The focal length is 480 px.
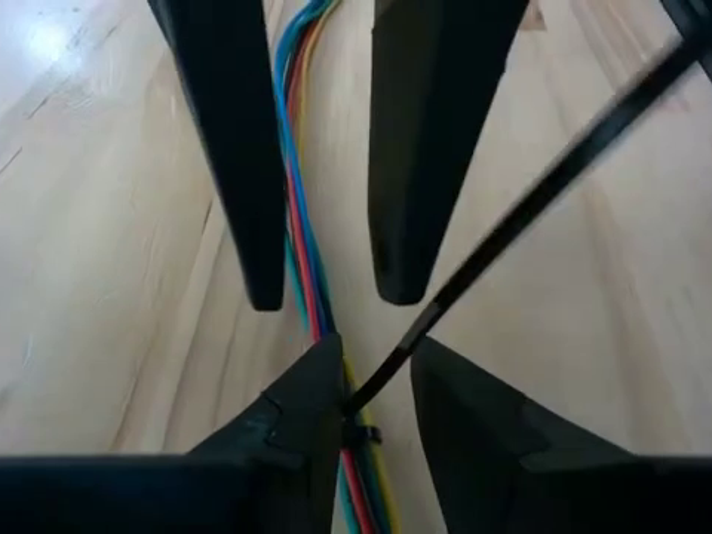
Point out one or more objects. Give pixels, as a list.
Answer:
- cables (298, 149)
- black zip tie (525, 208)

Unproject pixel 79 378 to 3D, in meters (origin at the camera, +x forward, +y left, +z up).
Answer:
(0.134, 0.080, -0.032)

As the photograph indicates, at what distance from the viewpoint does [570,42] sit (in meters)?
0.233

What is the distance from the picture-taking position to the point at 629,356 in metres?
0.142

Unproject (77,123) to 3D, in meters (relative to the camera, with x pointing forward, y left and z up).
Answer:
(0.198, 0.118, 0.061)

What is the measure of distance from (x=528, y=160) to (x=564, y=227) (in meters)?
0.033

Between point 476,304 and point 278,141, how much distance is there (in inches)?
4.09

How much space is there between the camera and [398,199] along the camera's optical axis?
72 millimetres

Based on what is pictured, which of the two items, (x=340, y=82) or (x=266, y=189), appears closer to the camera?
(x=266, y=189)

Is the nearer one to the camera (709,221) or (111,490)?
(111,490)

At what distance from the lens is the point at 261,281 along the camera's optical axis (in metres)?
0.075

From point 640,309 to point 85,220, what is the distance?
7.38 inches

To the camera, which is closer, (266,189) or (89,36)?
(266,189)

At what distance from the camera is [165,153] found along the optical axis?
18.7cm

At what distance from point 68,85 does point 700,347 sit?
0.872 ft

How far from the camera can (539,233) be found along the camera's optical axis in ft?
0.546

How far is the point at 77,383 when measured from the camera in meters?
0.133

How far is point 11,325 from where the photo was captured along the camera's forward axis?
14.3 cm
